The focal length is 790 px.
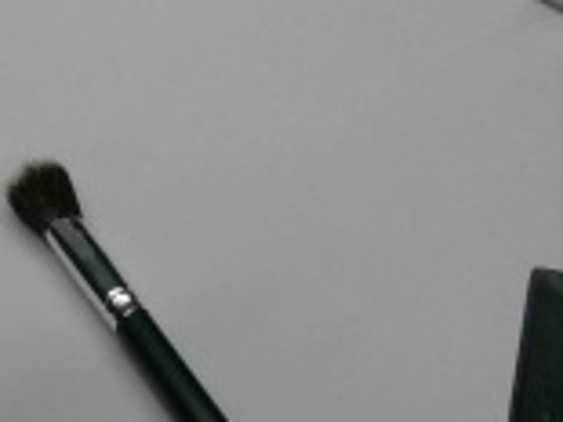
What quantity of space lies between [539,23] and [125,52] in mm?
198

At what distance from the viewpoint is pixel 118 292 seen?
0.236m

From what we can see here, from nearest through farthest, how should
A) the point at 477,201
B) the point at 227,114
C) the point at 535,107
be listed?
the point at 477,201 → the point at 227,114 → the point at 535,107

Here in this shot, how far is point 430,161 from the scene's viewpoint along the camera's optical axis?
0.312 metres

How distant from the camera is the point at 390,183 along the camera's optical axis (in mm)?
300

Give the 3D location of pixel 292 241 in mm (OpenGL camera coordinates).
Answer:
(3, -11, -271)

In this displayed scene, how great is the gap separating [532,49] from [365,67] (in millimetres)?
82

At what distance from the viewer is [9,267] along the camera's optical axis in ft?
0.806

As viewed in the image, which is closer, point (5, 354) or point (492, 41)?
point (5, 354)

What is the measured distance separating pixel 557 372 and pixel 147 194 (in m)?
0.199

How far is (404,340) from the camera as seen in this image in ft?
0.810

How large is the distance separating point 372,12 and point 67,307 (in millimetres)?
224

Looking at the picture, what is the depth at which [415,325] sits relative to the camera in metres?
0.252

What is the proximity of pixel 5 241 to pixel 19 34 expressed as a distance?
0.129 m

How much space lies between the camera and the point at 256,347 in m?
0.237

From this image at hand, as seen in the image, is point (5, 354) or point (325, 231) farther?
point (325, 231)

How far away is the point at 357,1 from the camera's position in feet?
1.300

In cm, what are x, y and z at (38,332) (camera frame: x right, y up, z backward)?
(-7.4, -3.7, -22.9)

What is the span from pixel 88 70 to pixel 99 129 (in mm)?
40

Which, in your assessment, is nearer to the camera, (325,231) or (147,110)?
(325,231)

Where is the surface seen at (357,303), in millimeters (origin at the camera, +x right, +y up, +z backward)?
(23, -30, -255)

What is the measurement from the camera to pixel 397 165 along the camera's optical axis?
0.308 m

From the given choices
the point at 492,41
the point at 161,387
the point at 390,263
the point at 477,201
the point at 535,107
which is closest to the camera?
the point at 161,387
